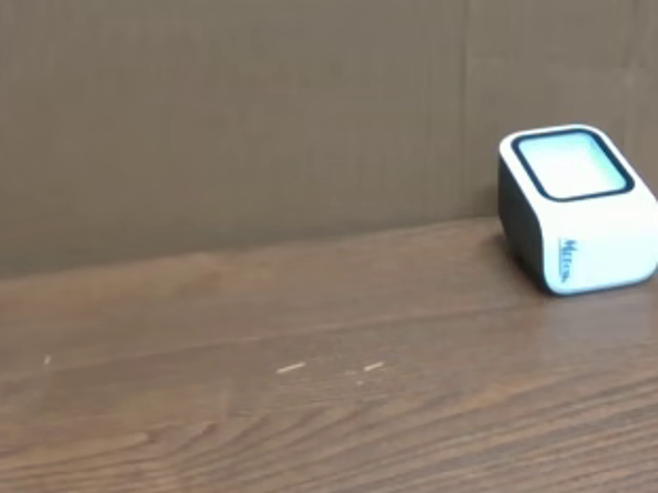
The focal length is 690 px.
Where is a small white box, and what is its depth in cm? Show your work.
Position in the image: (578, 207)
Edge pixels: (500, 221), (652, 195)
Size in pixels = √((652 − 500)² + (221 − 195)²) = 154 px
Physical size ≈ 11.2 cm
Distance = focal length × physical size / size in pixels = 690 × 11.2 / 154 = 50.2 cm
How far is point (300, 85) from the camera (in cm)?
58.1
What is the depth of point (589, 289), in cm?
49.6
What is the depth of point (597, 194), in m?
0.485
